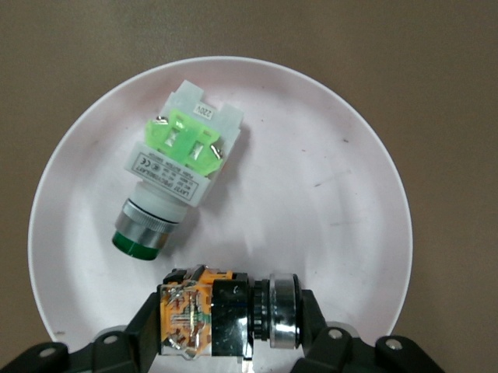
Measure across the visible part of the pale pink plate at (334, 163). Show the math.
Physical span: about 18.0 cm
Opposite edges: (32, 205), (406, 198)
Apparent span = sqrt((406 - 32)^2 + (205 - 198)^2) = 374 px
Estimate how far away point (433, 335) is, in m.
0.168
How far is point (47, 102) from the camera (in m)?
0.159
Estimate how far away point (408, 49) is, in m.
0.162
